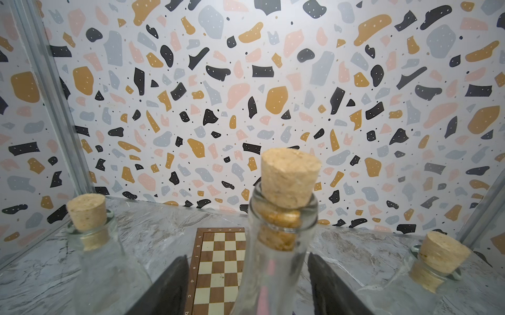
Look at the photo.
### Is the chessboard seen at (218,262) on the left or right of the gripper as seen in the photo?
Confirmed: left.

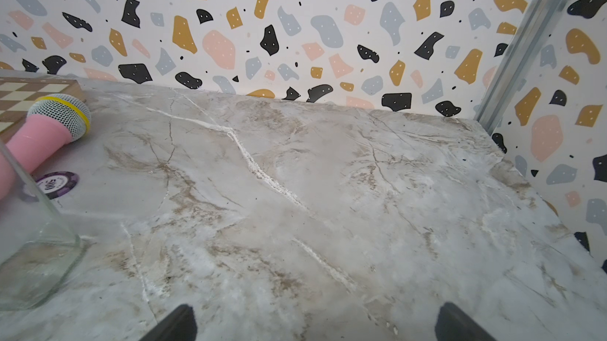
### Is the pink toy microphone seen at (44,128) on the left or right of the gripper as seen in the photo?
Confirmed: left.

